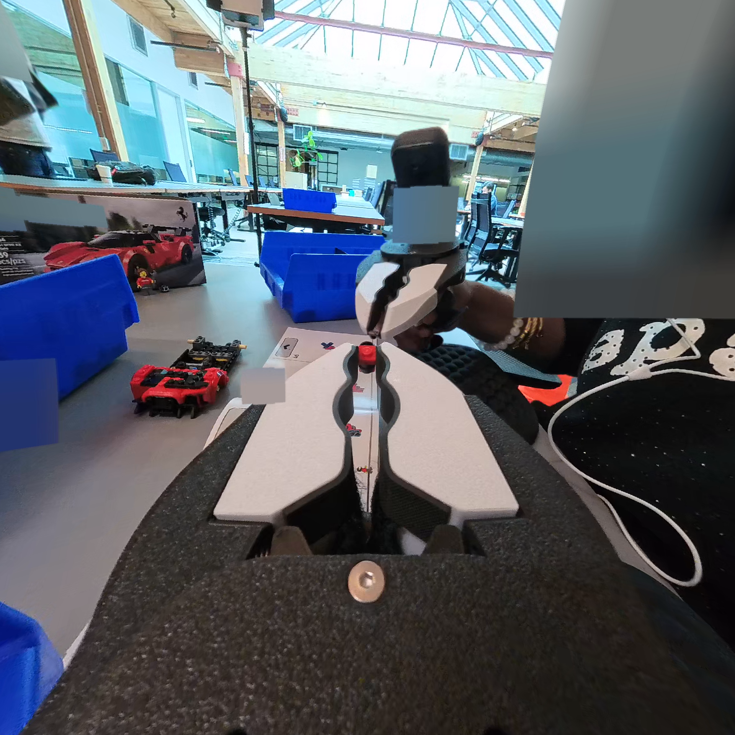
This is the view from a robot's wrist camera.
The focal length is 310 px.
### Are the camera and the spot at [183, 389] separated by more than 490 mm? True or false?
False

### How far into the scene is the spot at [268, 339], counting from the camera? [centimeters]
Approx. 40.9 cm

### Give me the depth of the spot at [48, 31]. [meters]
Approx. 3.508 m

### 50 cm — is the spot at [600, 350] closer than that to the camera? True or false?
True

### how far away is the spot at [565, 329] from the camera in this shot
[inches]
Approx. 13.9 in

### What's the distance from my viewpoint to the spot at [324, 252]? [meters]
Approx. 0.625 m

